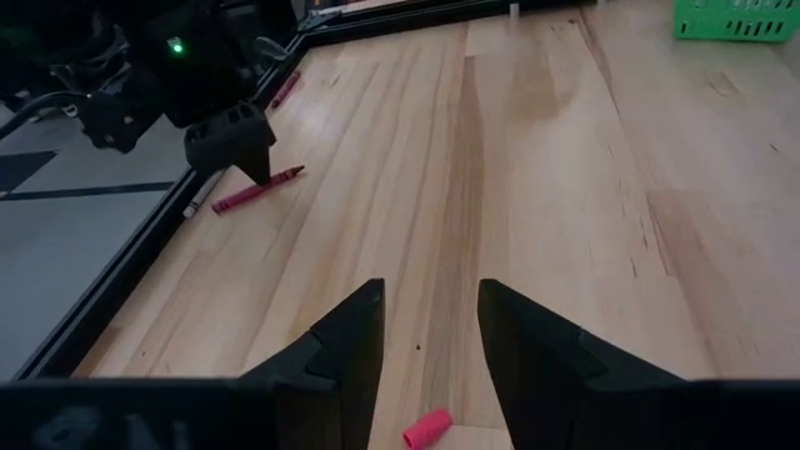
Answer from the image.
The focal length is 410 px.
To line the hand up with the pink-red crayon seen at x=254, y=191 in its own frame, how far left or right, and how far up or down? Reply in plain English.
The alignment correction needed for the pink-red crayon seen at x=254, y=191 in the gripper's own frame is 15.2 cm left and 4.3 cm down.
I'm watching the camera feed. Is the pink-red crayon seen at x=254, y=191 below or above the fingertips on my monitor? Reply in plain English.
In the image, the pink-red crayon seen at x=254, y=191 is above the fingertips.
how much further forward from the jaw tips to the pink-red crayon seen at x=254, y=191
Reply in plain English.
27.5 cm forward.
